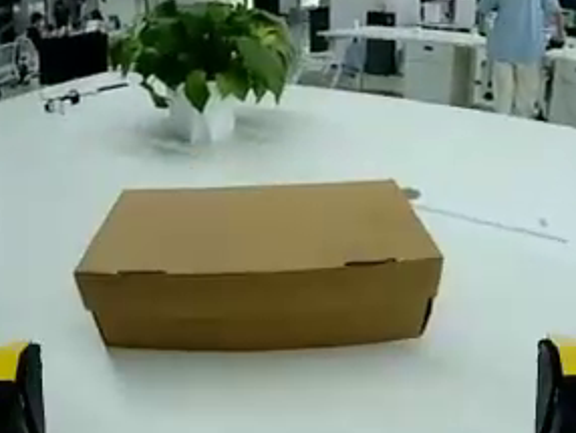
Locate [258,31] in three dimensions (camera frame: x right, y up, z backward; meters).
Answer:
(-0.058, 0.362, -0.777)

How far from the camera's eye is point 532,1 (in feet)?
6.249

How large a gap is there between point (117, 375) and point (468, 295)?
345mm

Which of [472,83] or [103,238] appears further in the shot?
[472,83]

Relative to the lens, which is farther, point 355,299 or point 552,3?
point 552,3

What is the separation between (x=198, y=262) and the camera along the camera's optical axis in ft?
1.064

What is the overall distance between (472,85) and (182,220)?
3.458m

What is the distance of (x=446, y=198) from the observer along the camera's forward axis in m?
0.604

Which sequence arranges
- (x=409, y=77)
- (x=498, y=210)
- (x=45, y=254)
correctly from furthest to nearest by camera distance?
1. (x=409, y=77)
2. (x=498, y=210)
3. (x=45, y=254)

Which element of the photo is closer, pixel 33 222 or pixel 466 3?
pixel 33 222

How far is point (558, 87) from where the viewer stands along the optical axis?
94.25 inches

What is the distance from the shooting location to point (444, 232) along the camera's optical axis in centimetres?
51.9

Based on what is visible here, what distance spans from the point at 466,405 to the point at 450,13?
5.502 meters

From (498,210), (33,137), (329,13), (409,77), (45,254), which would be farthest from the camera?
(329,13)

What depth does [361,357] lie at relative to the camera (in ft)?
1.151

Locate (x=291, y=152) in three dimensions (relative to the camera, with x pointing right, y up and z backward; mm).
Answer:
(6, 120, -789)

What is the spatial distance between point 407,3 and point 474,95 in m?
2.511

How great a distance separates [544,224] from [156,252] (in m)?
0.499

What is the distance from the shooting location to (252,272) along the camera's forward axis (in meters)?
0.315

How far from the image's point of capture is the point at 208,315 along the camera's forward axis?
337 mm

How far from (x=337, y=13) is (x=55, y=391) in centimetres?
585.3

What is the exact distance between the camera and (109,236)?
356 millimetres

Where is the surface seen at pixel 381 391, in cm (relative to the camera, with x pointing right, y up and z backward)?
(7.4, -14.2, -31.5)
